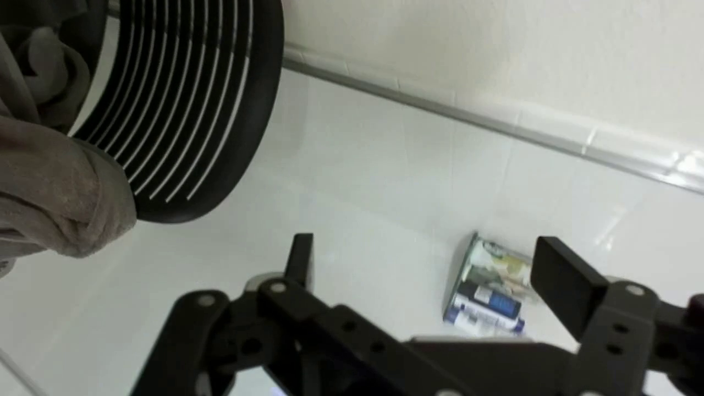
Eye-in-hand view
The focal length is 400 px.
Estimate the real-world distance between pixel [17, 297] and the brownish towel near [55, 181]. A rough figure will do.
about 45 in
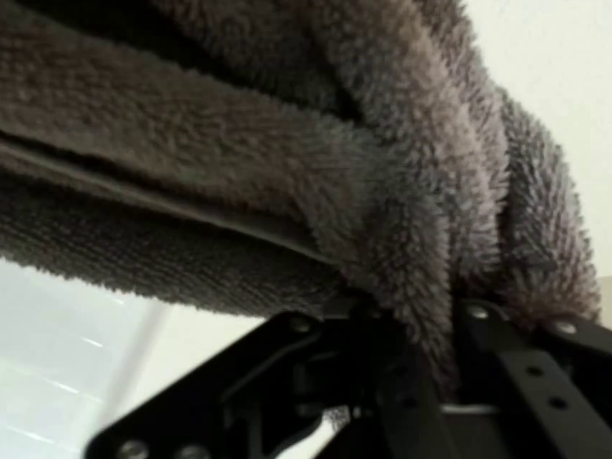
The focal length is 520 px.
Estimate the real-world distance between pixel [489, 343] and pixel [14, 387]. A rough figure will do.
about 48 in
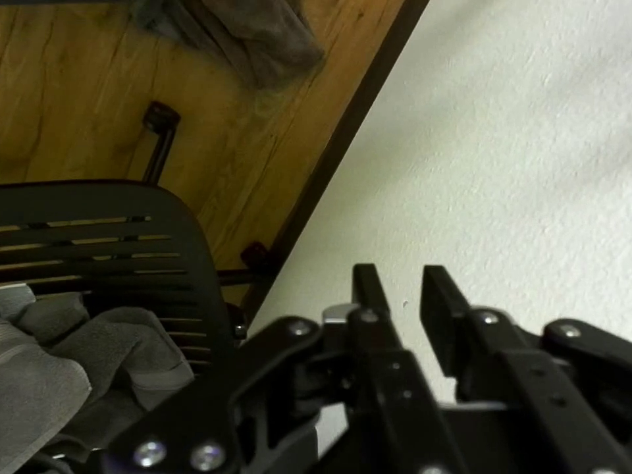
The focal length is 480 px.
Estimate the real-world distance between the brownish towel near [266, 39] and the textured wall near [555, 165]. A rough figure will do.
about 28 in
